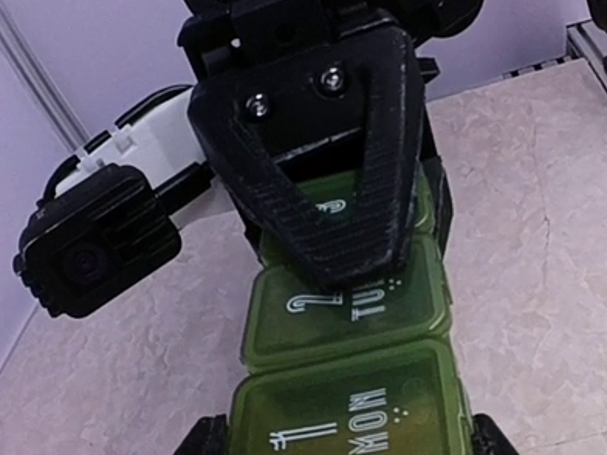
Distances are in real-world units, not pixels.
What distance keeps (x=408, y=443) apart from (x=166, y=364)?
0.43 metres

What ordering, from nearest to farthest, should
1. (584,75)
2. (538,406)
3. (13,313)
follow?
(538,406), (584,75), (13,313)

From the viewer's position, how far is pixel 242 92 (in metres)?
0.14

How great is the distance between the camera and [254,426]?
8.8cm

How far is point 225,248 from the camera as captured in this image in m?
0.57

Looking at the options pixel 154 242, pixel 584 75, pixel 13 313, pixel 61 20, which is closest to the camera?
pixel 154 242

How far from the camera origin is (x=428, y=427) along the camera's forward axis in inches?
3.06

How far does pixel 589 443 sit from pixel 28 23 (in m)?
0.84

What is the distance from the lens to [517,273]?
37.7 centimetres

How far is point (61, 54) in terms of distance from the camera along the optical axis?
2.427 feet

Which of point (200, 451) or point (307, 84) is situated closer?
point (200, 451)

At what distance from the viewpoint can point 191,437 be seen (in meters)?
0.09

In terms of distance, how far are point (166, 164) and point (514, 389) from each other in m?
0.25

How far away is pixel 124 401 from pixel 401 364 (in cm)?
43.1

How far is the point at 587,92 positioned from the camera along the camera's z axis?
19.23 inches

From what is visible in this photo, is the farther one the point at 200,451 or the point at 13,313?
the point at 13,313

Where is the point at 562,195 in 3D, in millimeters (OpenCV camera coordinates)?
(209, -23, 407)

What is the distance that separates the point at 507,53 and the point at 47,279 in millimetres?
636

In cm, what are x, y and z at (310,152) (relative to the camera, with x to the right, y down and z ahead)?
(0.2, -2.0, 14.5)

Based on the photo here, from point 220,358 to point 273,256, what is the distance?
0.35 meters

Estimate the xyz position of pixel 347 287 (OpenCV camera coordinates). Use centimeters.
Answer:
(0.8, 1.1, 10.3)

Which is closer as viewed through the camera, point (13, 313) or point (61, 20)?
point (13, 313)

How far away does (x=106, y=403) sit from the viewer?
18.34 inches
